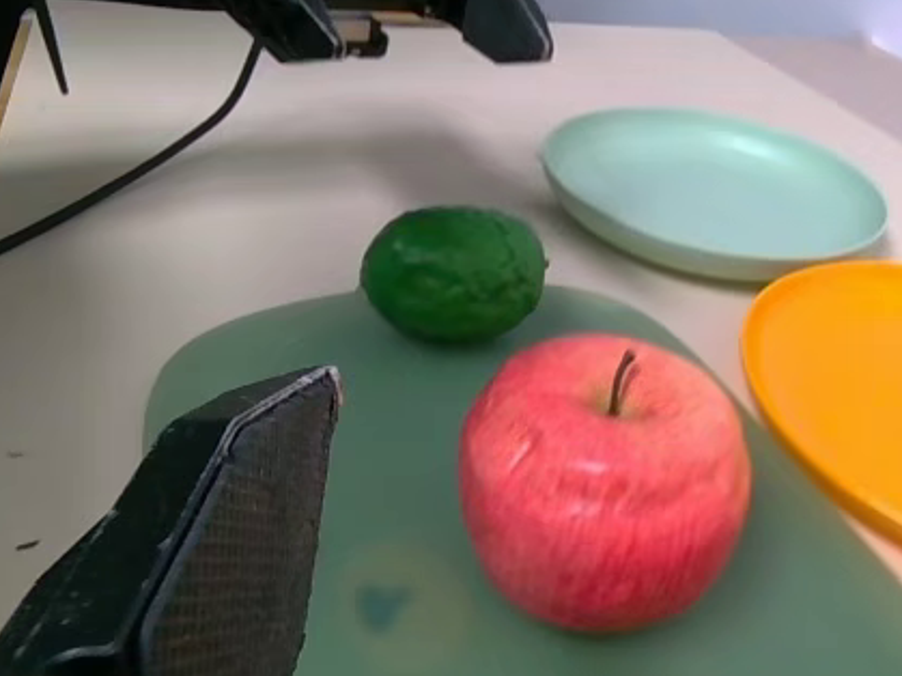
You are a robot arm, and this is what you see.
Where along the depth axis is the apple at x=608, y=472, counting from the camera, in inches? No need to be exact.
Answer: 8
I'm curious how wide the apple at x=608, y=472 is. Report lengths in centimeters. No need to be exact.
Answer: 7
